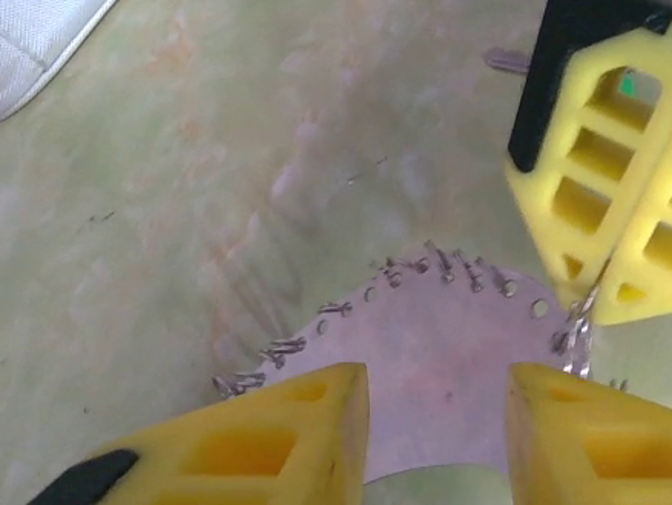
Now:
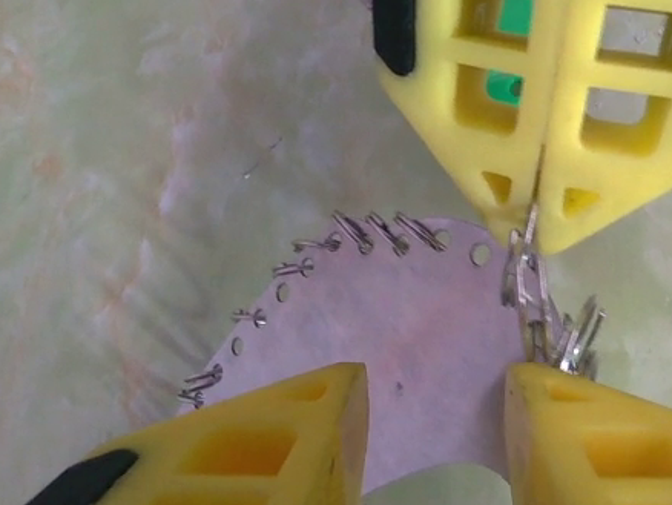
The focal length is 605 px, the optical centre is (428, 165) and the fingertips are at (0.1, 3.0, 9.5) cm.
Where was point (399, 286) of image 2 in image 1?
[468, 315]
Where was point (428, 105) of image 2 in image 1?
[535, 196]
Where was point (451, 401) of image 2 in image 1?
[488, 415]
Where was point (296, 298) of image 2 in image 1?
[381, 302]
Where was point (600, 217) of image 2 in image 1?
[644, 310]
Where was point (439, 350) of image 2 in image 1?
[488, 374]
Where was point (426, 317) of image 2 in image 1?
[484, 345]
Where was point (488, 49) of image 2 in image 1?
[590, 173]
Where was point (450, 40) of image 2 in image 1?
[564, 159]
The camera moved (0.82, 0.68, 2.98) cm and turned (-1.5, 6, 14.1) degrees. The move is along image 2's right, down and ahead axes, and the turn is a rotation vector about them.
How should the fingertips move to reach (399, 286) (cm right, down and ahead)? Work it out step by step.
In image 1: (468, 315)
Lens distortion: small
With the camera's turn undone = (468, 315) rotated by (1.5, -6, -14.1) degrees = (438, 291)
Parallax in x = 438 - 399 = 39 px
Pixels from centre = 438 - 428 = 10 px
Depth = (focal length * move right - pixels from centre * move ahead) / parallax = (605 * 0.82 - 10 * 2.98) / 39 = (496.1 - 29.8) / 39 = 466.3 / 39 = 12.0 cm
Right of the camera = (x - centre x) * depth / focal length = (399 - 428) * 12.0 / 605 = -0.6 cm
Down from the camera = (y - centre y) * depth / focal length = (286 - 165) * 12.0 / 605 = 2.4 cm
From the fingertips = (right, down, depth) - fingertips = (-0.6, 2.4, 12.0) - (0.1, 3.0, 9.5) = (-0.7, -0.6, 2.5) cm
Between the fingers? no
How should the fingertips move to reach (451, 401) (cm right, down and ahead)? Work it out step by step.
In image 1: (488, 415)
Lens distortion: small
With the camera's turn undone = (488, 415) rotated by (1.5, -6, -14.1) degrees = (481, 380)
Parallax in x = 481 - 451 = 30 px
Pixels from centre = 481 - 428 = 53 px
Depth = (focal length * move right - pixels from centre * move ahead) / parallax = (605 * 0.82 - 53 * 2.98) / 30 = (496.1 - 157.94) / 30 = 338.16 / 30 = 11.3 cm
Right of the camera = (x - centre x) * depth / focal length = (451 - 428) * 11.3 / 605 = 0.4 cm
Down from the camera = (y - centre y) * depth / focal length = (401 - 165) * 11.3 / 605 = 4.4 cm
From the fingertips = (right, down, depth) - fingertips = (0.4, 4.4, 11.3) - (0.1, 3.0, 9.5) = (0.3, 1.4, 1.8) cm
Between the fingers? no
